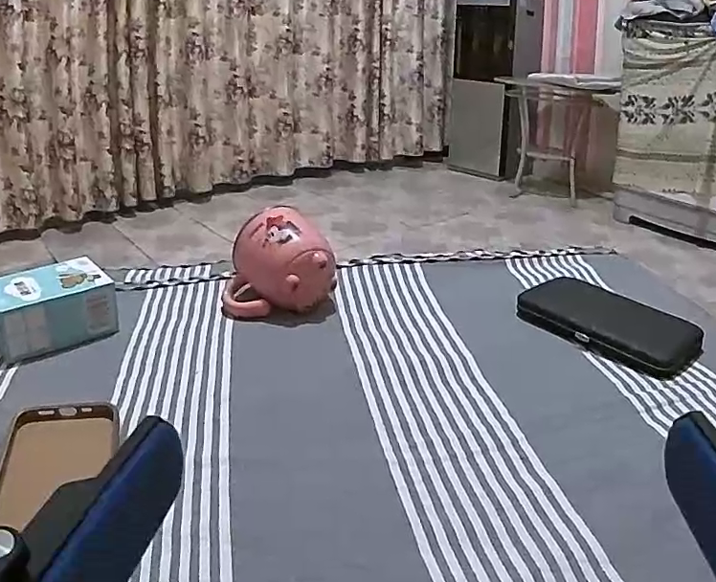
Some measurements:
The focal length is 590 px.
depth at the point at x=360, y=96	2912 mm
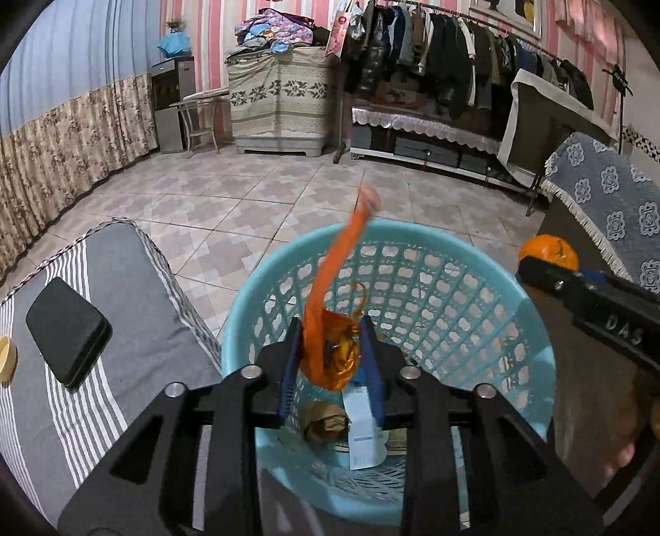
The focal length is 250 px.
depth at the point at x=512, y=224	1299 mm
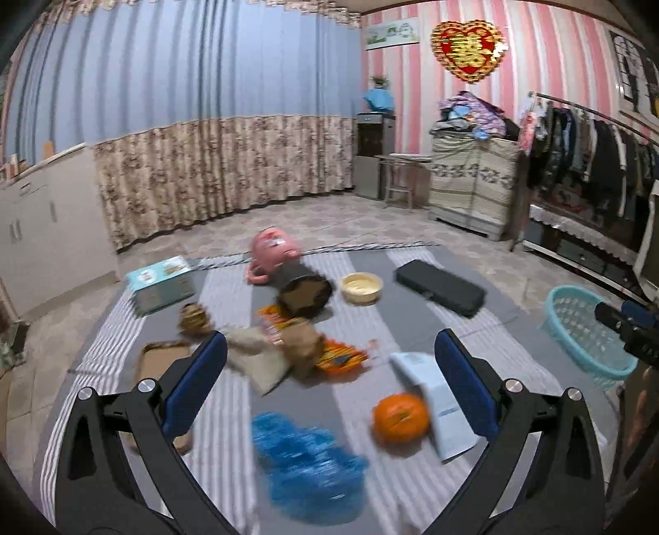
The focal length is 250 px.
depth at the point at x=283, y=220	2213 mm
